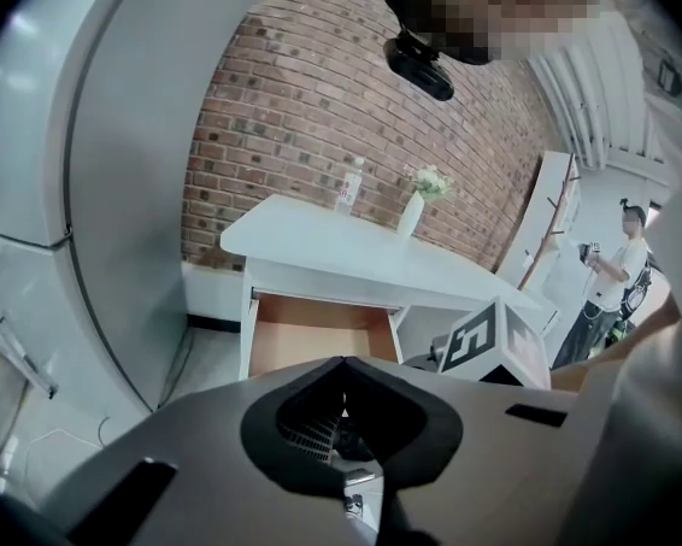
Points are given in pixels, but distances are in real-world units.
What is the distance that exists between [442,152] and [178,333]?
1.526 m

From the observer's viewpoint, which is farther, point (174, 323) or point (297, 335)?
point (174, 323)

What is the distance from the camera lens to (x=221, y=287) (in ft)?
2.424

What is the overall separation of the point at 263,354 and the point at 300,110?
0.790 m

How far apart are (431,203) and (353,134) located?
1.735 feet

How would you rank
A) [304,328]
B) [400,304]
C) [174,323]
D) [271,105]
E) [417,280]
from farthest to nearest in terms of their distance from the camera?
1. [174,323]
2. [271,105]
3. [304,328]
4. [400,304]
5. [417,280]

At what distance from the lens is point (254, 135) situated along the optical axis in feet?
1.751

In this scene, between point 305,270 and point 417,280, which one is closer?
point 305,270

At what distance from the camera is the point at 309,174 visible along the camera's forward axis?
66.0 cm

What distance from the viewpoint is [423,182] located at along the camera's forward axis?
643 millimetres

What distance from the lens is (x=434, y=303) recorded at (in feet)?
1.179

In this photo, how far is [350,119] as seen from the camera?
59.0 cm

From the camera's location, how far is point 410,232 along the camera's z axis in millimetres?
736

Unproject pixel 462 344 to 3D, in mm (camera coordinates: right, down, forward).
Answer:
(96, 57, 125)

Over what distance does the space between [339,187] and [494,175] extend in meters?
1.049

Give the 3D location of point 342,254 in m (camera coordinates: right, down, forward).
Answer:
(0.003, -0.027, 0.266)

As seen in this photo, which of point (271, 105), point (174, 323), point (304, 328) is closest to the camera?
point (304, 328)

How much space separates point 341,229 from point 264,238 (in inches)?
9.64

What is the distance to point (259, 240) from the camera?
20.4 cm

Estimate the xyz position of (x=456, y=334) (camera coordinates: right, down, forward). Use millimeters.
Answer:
(102, 55, 143)

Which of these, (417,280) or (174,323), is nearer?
(417,280)

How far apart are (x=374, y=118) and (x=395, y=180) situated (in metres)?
0.284

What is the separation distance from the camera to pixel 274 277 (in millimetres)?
257
